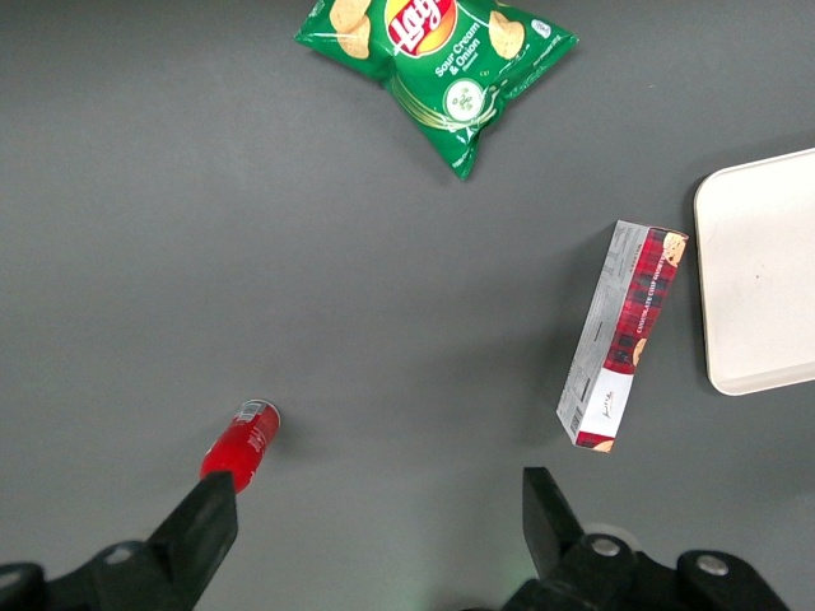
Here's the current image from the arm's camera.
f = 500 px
what sideways move puts the gripper in line with the box @ (643,255), in inches? Round it. Count right as positive.
+9

How far in the gripper's pointing direction does the box @ (643,255) lie beyond the fingertips, in inches? Round it.
12

In camera terms, does the TCP go up or down to point at the box @ (643,255)?
up

